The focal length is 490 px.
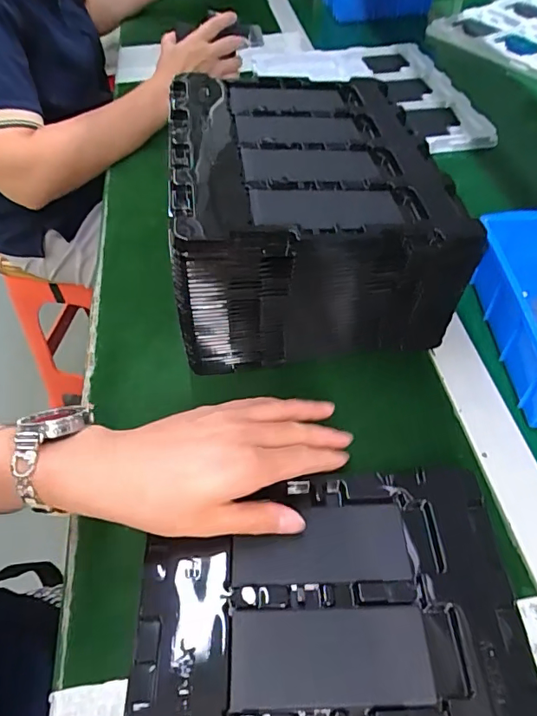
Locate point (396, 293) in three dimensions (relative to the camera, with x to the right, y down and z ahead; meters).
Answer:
(0.095, -0.048, 0.368)

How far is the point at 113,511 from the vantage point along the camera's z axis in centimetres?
27.9

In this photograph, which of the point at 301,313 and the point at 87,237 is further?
the point at 87,237

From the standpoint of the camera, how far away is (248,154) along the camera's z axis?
0.406 meters

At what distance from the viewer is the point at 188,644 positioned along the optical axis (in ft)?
0.907

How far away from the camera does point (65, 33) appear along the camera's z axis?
693 mm

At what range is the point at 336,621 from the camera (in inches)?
11.19

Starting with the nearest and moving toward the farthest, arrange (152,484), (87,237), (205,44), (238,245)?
1. (152,484)
2. (238,245)
3. (205,44)
4. (87,237)

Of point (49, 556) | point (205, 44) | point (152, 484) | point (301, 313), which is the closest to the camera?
point (152, 484)

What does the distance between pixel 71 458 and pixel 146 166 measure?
46.4cm

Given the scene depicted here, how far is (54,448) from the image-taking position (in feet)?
0.958

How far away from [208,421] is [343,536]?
4.44 inches

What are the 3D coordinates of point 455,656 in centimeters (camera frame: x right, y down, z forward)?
(10.2, 16.3, 26.8)

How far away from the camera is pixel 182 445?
0.961 ft

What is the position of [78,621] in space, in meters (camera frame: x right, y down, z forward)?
(-0.118, 0.164, 0.306)

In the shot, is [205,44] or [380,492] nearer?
[380,492]

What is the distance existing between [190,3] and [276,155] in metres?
0.916

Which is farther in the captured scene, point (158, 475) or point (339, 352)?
point (339, 352)

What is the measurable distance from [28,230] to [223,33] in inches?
17.27

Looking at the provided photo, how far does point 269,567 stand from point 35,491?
147mm

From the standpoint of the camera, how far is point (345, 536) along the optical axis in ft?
1.030

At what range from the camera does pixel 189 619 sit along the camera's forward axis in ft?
0.925

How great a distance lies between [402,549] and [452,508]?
0.044m
